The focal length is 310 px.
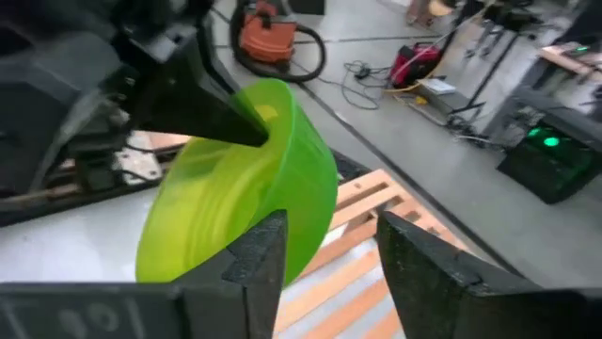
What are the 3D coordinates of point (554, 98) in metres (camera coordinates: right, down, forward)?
(2.161, -0.634, 2.626)

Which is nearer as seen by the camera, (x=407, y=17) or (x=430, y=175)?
(x=430, y=175)

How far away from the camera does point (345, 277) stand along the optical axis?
0.932 feet

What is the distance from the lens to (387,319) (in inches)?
10.44

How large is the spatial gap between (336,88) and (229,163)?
3130 mm

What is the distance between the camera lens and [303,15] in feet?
15.025

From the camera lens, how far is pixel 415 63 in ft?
10.995

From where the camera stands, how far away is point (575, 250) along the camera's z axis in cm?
216.9

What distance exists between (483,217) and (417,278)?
8.197 feet

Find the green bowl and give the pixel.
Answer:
(236, 199)

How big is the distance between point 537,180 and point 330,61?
2416 mm

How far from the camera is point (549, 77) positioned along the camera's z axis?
8.982 feet

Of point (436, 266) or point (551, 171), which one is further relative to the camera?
point (551, 171)

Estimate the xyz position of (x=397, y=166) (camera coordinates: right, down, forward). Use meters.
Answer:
(0.728, -0.042, 2.422)

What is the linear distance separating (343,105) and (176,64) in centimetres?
292.6

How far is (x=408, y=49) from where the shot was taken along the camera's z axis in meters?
3.369

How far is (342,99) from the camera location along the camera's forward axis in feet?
10.032
